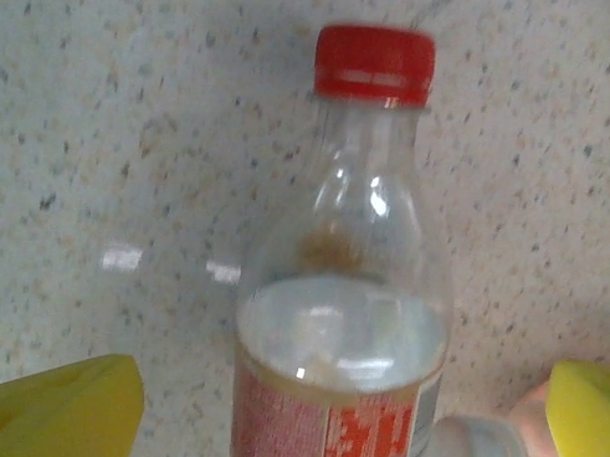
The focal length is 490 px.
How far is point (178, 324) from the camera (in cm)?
17.0
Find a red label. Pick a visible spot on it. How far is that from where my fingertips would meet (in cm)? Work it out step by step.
Where the fingertips would meet: at (342, 383), depth ≈ 9.3 cm
Red label: at (308, 445), depth ≈ 12.0 cm
Forward = object depth − fingertip depth = 12.0 − 9.3 = 2.7 cm
Right of the fingertips ≈ -0.8 cm
Down from the fingertips ≈ 2.6 cm
Distance = √(forward² + right² + down²) = √(2.7² + (-0.8)² + 2.6²) = 3.8 cm
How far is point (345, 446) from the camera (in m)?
0.12
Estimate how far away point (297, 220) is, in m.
0.17
